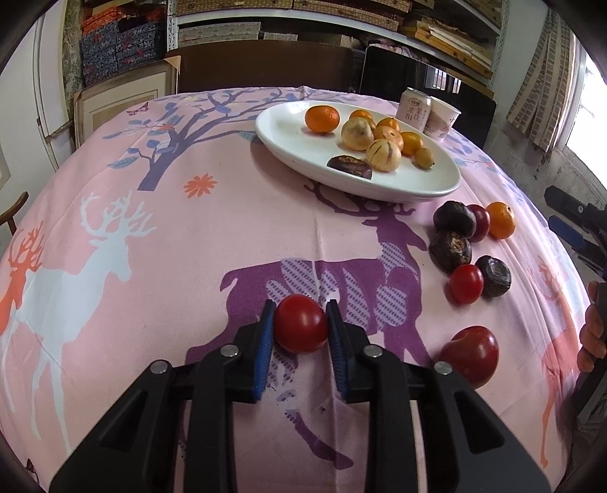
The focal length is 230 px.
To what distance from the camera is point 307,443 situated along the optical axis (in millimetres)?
87

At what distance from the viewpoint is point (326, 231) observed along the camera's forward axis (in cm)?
17.8

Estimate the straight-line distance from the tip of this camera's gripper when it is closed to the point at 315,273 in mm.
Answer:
32

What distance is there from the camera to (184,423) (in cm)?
8.2

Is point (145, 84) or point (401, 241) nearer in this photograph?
point (401, 241)

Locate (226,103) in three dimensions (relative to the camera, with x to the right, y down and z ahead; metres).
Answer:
(-0.139, -0.278, 0.363)

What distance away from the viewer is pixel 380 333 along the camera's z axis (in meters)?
0.131

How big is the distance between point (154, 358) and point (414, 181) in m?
0.292

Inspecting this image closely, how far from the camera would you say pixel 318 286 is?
14.8cm

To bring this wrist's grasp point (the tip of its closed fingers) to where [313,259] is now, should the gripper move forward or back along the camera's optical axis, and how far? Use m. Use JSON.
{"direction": "forward", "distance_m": 0.030}

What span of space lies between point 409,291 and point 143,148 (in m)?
0.350

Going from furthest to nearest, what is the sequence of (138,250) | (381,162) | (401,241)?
(381,162) → (401,241) → (138,250)

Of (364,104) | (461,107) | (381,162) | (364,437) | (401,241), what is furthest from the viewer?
(461,107)

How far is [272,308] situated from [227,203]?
110 mm

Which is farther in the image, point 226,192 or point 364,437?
point 226,192

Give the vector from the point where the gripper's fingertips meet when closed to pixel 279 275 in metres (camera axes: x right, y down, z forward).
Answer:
(-0.013, -0.018, 0.019)

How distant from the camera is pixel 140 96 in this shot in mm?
719

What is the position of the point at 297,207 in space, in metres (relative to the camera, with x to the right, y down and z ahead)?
(-0.002, -0.036, 0.192)

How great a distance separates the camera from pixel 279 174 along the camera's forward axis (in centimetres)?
21.9

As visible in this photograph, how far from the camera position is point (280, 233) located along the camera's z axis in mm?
172

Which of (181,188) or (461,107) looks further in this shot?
(461,107)

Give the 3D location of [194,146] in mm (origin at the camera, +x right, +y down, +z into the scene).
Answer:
(-129, -128, 246)

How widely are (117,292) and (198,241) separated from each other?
2.84 inches

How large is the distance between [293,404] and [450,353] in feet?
0.299

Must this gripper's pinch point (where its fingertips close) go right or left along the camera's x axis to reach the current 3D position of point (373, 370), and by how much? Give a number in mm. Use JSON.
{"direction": "right", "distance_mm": 25}

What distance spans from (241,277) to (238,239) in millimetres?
32

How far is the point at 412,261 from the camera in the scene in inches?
6.70
